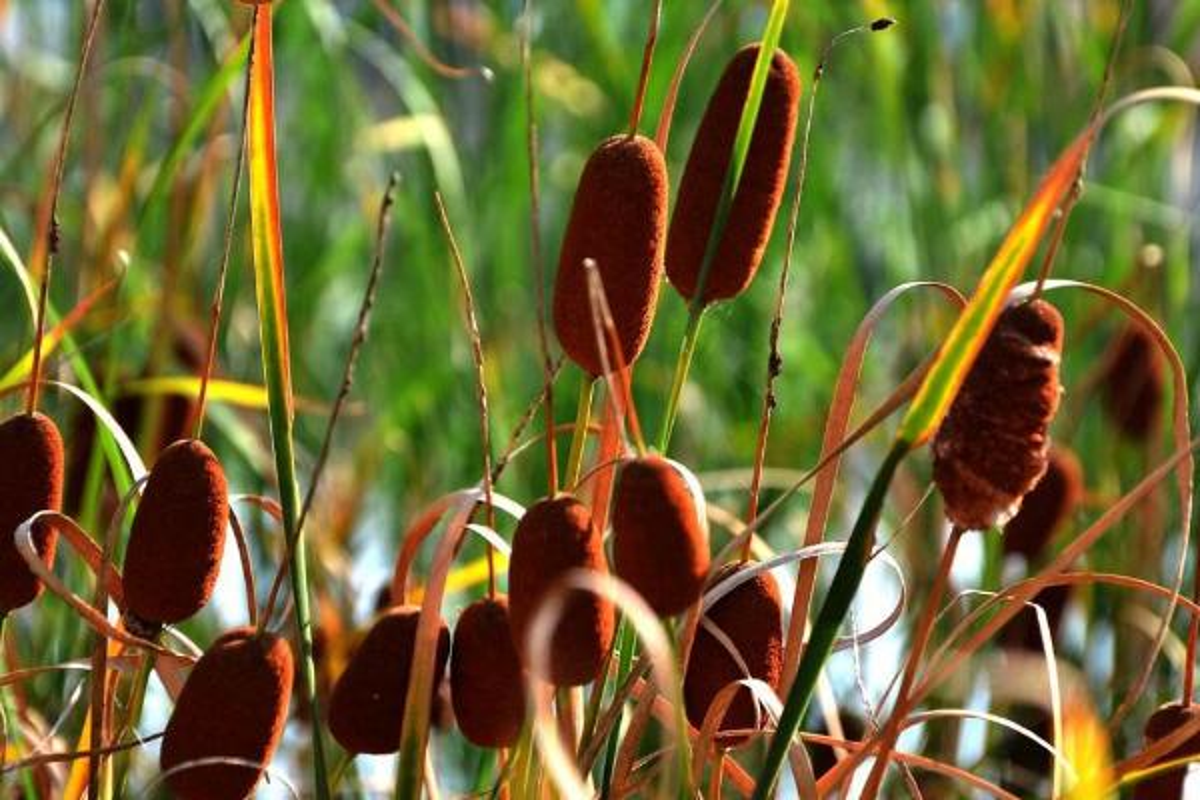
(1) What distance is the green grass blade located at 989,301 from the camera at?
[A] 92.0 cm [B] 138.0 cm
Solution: [A] 92.0 cm
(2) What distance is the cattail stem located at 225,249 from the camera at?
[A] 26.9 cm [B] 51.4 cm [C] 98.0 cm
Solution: [C] 98.0 cm
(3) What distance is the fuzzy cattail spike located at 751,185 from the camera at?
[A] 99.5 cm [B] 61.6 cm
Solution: [A] 99.5 cm
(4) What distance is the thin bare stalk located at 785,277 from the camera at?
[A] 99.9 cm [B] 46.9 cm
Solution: [A] 99.9 cm
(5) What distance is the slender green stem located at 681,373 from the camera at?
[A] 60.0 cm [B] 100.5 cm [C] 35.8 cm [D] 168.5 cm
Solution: [B] 100.5 cm
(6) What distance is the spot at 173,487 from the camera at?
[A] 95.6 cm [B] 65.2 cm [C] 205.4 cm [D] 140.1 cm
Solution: [A] 95.6 cm
